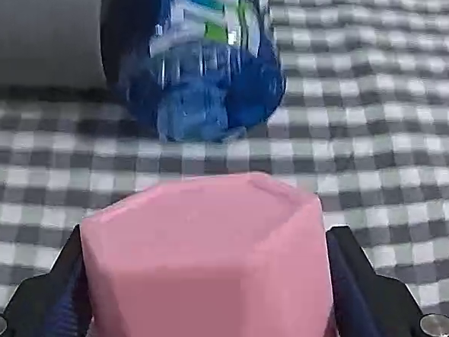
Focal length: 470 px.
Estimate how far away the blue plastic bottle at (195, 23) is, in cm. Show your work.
Real size ≈ 5.8 cm
Opposite edges: (125, 36), (268, 11)
Size in the image = √((268 - 125)² + (36 - 11)²) = 145 px
Distance from the camera = focal length · real size / size in the image = 470 · 5.8 / 145 = 18.8 cm
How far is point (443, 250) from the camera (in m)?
0.19
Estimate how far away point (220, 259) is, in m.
0.08
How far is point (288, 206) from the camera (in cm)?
9.6
